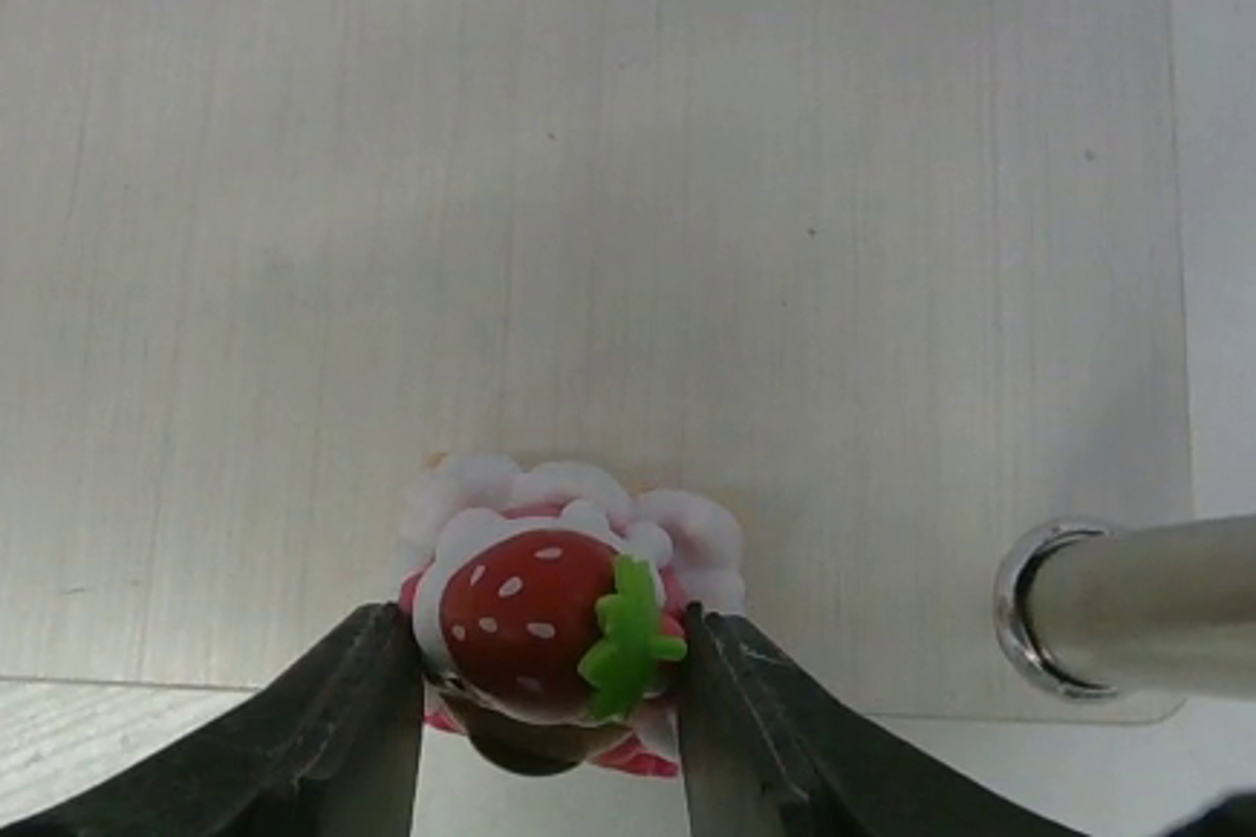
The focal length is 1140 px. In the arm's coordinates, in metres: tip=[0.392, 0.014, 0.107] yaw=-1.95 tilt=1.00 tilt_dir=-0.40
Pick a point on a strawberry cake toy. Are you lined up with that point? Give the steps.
Strawberry cake toy: pixel (552, 581)
Where the gripper would land if lowered straight down: (534, 589)
Error right in the image ≈ 0.002 m
Error up in the image ≈ 0.001 m
Image right, in the arm's axes = (cos(yaw), sin(yaw)) = (cos(-1.95), sin(-1.95)) = (-0.370, -0.929)
Image up, in the arm's axes = (-sin(yaw), cos(yaw)) = (0.929, -0.370)
Move = error right × image right + error up × image up = 0.002 × (-0.370, -0.929) + 0.001 × (0.929, -0.370) = (0.000, -0.002) m
New position = tip + move = (0.392, 0.014) + (0.000, -0.002) = (0.392, 0.012) m
Distance to move = √(0.000² + (-0.002)²) = 0.002 m
Lined up (within 0.02 m)? 0.002 < 0.02, so yes
